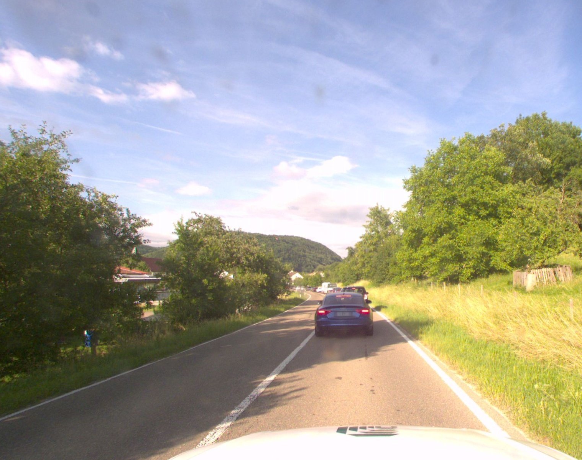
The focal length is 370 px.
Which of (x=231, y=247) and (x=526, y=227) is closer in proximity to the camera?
(x=526, y=227)

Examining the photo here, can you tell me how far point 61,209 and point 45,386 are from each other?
4.75 meters

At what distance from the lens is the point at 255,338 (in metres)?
11.3

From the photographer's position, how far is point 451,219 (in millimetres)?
24935

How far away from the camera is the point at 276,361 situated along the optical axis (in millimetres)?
7594

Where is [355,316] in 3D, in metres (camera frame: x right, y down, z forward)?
(1.90, 2.47, 10.45)

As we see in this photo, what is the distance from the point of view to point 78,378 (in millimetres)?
6672

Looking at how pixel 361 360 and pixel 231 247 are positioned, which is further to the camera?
pixel 231 247

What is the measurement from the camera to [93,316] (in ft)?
29.8

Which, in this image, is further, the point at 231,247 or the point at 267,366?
the point at 231,247

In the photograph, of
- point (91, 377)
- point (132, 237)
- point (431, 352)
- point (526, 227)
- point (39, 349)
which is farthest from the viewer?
point (526, 227)

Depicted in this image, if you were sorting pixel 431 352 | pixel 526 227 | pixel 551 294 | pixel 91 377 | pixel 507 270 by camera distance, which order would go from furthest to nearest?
pixel 507 270, pixel 526 227, pixel 551 294, pixel 431 352, pixel 91 377

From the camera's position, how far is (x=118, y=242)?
12394mm

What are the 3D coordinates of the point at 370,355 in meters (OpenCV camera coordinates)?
(1.73, 2.68, 7.67)

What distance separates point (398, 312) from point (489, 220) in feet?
46.1

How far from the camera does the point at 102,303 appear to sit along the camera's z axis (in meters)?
9.52

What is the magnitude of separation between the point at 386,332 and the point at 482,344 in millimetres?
4517

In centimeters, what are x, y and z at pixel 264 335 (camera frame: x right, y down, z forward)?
(-81, 336, 1205)

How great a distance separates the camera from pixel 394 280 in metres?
51.1

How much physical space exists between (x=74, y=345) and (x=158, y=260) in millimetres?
9847

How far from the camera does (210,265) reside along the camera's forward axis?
1946cm

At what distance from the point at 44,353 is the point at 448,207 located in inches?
1020

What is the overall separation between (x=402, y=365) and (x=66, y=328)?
23.5 feet
